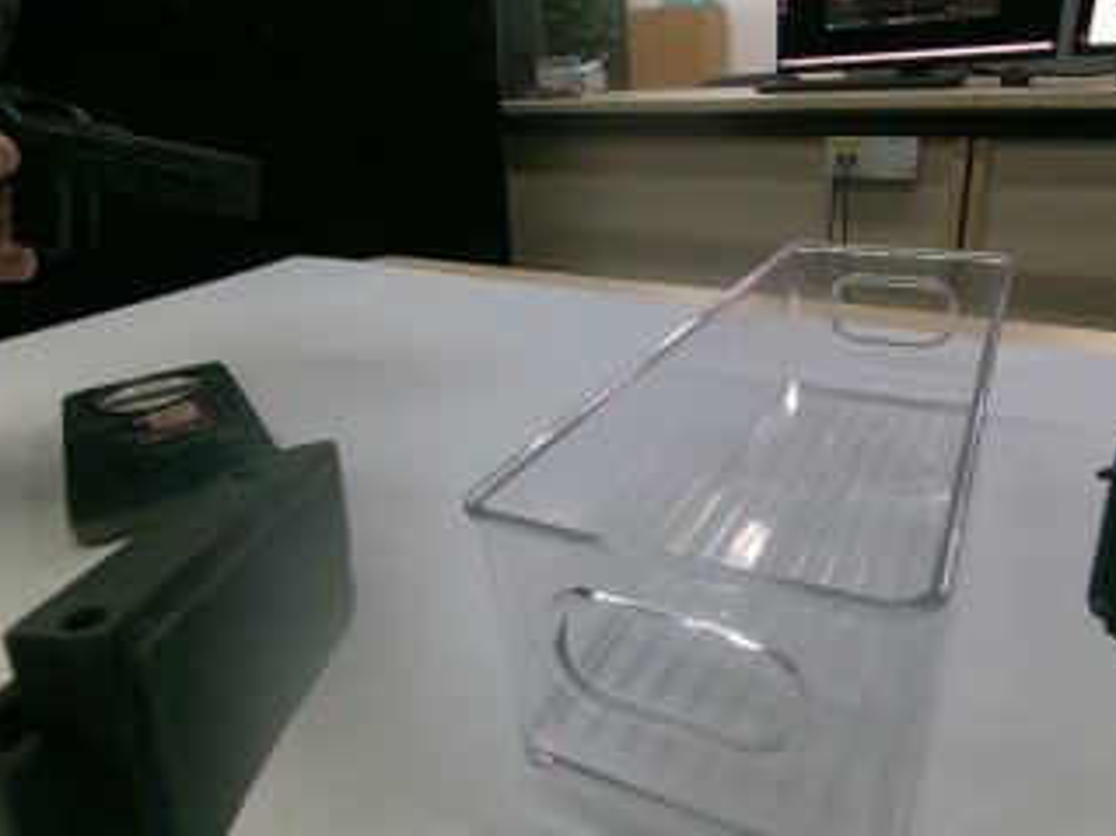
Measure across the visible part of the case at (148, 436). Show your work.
Real size: about 9.0 cm
Edge pixels: (66, 483), (237, 387)
Size in the image = sqrt((237 - 66)^2 + (483 - 387)^2) = 196 px
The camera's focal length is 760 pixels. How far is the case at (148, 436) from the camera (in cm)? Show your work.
Distance from the camera = focal length * real size / size in the image = 760 * 9.0 / 196 = 34.9 cm
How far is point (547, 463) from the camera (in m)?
0.189
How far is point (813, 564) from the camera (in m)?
0.256
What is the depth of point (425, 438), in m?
0.357
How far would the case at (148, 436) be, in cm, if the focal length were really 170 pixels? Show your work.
Distance from the camera = focal length * real size / size in the image = 170 * 9.0 / 196 = 7.8 cm
